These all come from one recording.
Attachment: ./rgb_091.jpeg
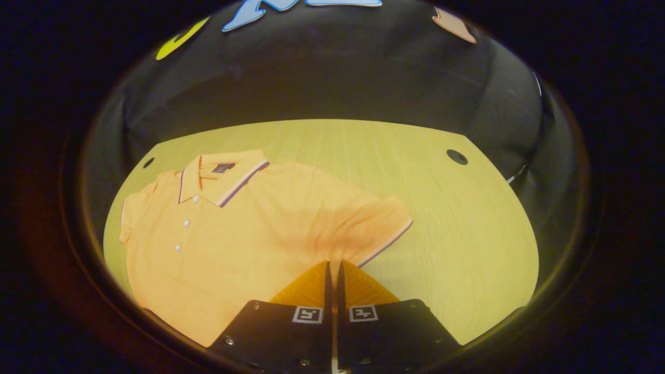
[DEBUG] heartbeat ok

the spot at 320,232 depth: 0.16 m.
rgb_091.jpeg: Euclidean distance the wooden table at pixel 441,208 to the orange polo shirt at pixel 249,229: 0.23 m.
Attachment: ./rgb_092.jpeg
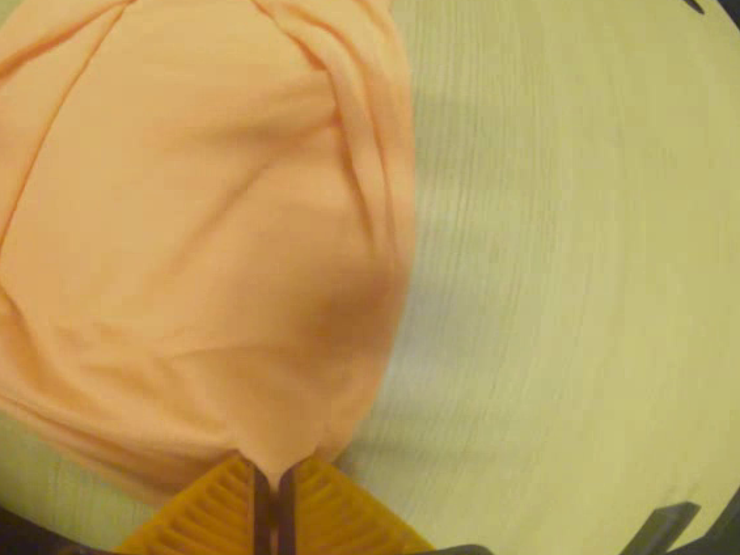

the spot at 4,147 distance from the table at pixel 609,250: 0.29 m.
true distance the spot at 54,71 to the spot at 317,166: 0.14 m.
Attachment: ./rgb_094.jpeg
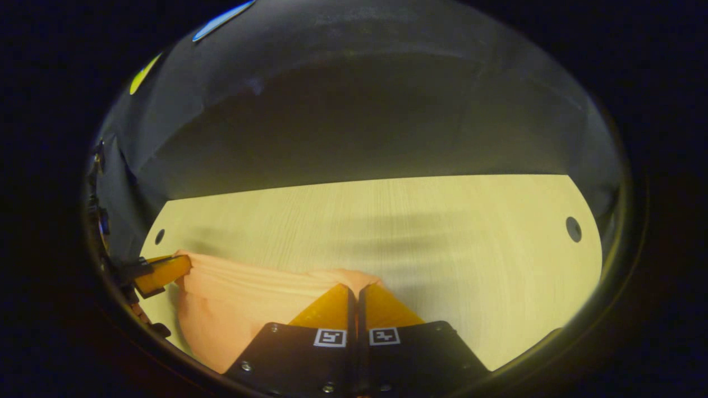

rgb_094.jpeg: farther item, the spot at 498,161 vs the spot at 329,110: The spot at 498,161.
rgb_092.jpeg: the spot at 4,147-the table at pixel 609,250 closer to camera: The spot at 4,147.
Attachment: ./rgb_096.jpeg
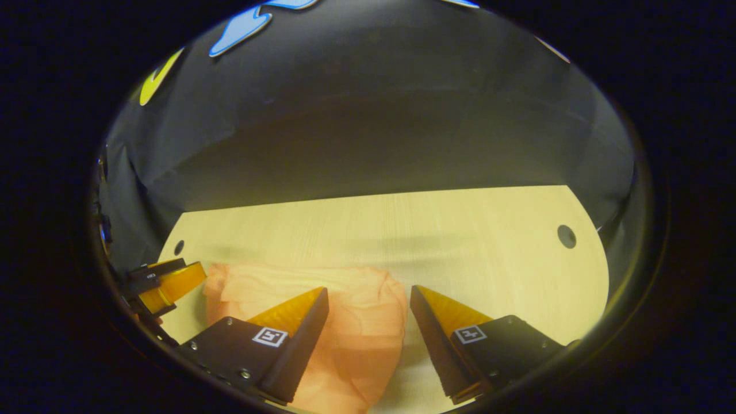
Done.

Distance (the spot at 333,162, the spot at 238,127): 0.17 m.
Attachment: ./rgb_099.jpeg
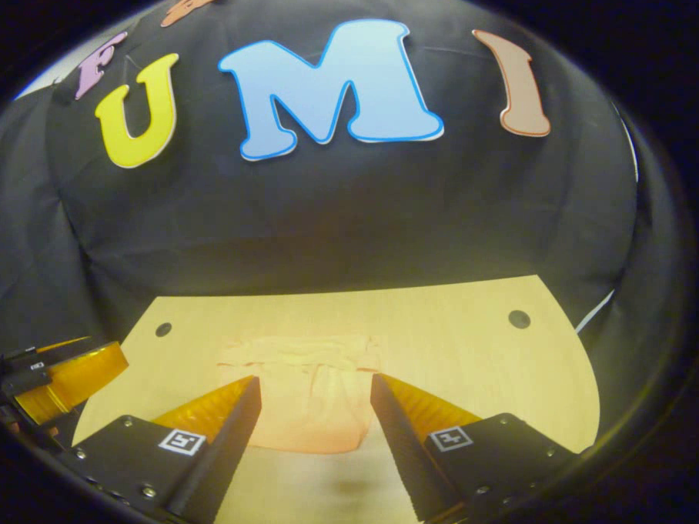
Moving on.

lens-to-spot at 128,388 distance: 0.35 m.
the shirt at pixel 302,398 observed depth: 0.38 m.
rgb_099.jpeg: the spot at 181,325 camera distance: 0.58 m.
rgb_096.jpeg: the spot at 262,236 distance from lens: 0.37 m.
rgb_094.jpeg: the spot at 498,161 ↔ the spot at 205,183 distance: 0.66 m.
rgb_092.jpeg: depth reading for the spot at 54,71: 0.14 m.
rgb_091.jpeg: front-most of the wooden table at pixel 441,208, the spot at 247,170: The wooden table at pixel 441,208.
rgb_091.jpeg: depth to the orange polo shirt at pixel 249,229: 0.16 m.
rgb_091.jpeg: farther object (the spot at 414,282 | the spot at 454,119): The spot at 454,119.
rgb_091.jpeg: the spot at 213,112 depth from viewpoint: 0.33 m.
